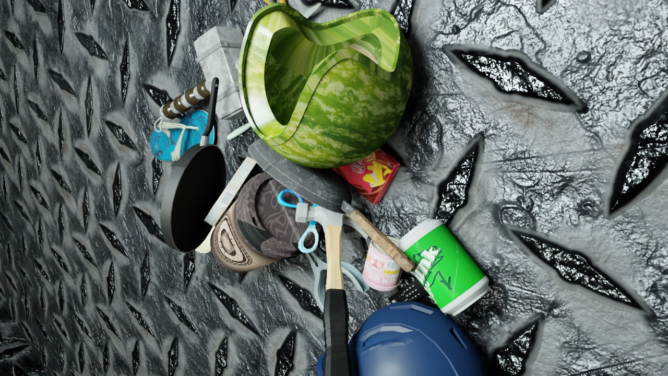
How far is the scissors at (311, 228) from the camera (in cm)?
88.9
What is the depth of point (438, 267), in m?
0.712
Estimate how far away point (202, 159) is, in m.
0.936
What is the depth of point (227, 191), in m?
1.011
